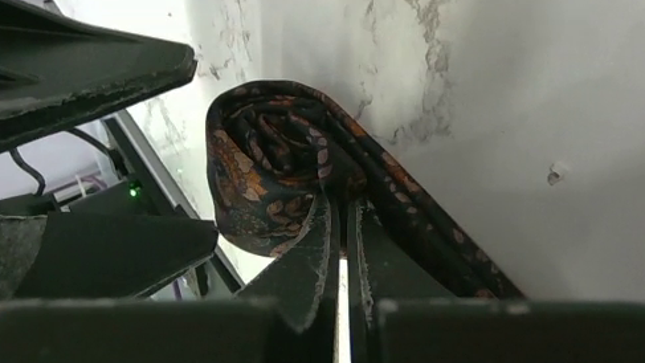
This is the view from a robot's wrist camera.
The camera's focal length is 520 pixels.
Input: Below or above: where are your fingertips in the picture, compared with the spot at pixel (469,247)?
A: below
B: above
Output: B
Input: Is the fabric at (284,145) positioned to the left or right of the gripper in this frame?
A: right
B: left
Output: B
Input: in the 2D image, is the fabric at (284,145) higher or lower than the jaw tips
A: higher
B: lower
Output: A
